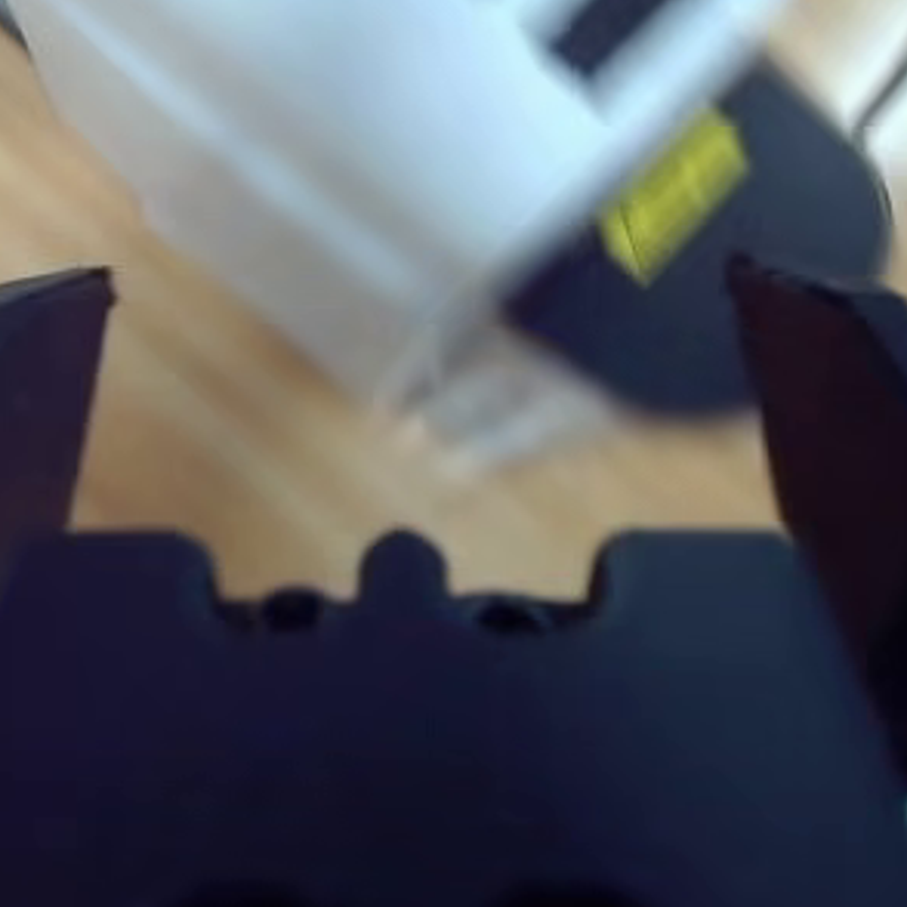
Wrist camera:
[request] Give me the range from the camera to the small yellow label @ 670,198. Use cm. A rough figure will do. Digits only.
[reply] 22
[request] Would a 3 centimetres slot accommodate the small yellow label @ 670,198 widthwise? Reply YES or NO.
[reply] YES
